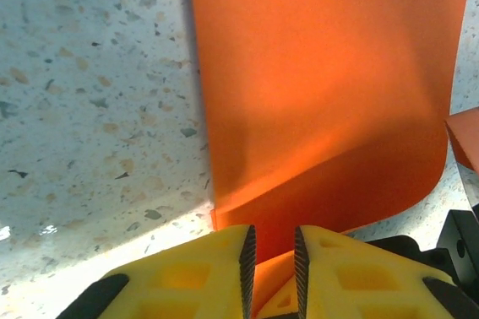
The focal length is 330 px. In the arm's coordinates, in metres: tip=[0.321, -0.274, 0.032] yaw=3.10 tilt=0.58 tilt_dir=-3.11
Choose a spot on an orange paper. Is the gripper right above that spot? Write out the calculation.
Orange paper: at (329, 17)
Spot straight below the gripper: (243, 204)
Offset right in the image ≈ 0.033 m
Offset up in the image ≈ 0.056 m
Image right, in the arm's axes = (cos(yaw), sin(yaw)) = (cos(3.10), sin(3.10)) = (-0.999, 0.042)
Image up, in the arm's axes = (-sin(yaw), cos(yaw)) = (-0.042, -0.999)
Move = offset right · image right + offset up · image up = 0.033 · (-0.999, 0.042) + 0.056 · (-0.042, -0.999) = (-0.035, -0.055) m
Goal = tip + move = (0.321, -0.274) + (-0.035, -0.055) = (0.286, -0.329) m
Distance to move = √((-0.035)² + (-0.055)²) = 0.065 m
Lined up (within 0.02 m)? 0.065 ≥ 0.02, so no
